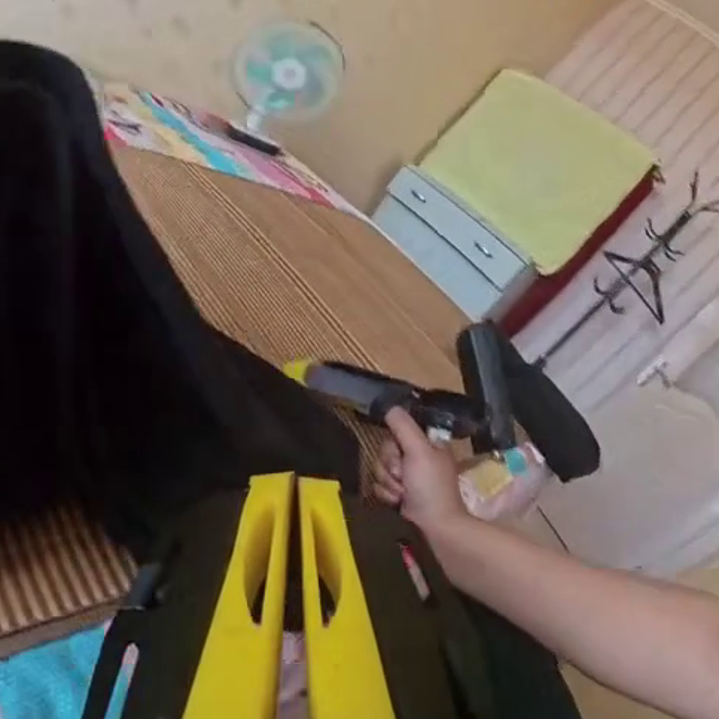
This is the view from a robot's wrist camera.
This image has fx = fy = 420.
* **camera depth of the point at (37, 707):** 0.5 ft.
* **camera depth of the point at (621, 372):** 9.1 ft.
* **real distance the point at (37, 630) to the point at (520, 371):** 4.3 ft.
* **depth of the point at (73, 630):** 0.7 ft.
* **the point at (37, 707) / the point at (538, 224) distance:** 10.2 ft.
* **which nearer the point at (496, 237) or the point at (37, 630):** The point at (37, 630).
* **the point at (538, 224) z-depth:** 8.8 ft.
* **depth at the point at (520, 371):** 4.2 ft.
